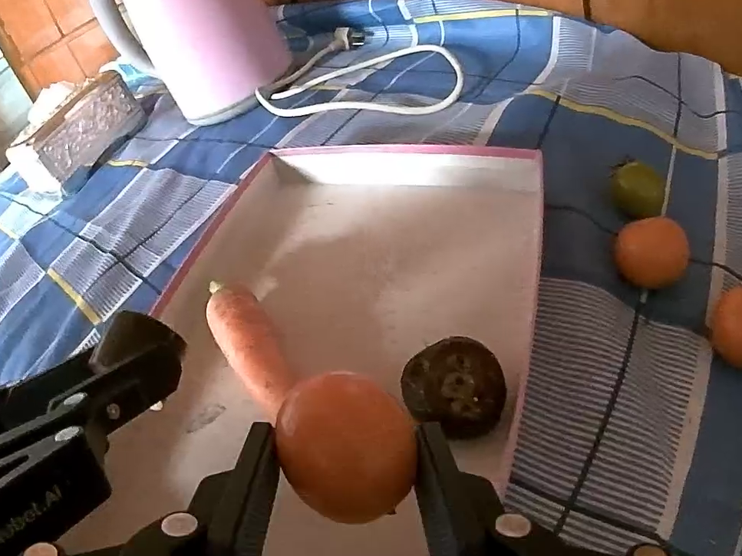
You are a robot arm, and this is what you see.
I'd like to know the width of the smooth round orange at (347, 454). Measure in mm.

33mm.

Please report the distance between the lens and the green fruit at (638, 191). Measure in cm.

22.3cm.

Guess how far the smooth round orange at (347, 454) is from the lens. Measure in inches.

4.1in.

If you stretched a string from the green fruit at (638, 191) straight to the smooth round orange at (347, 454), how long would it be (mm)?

227mm.

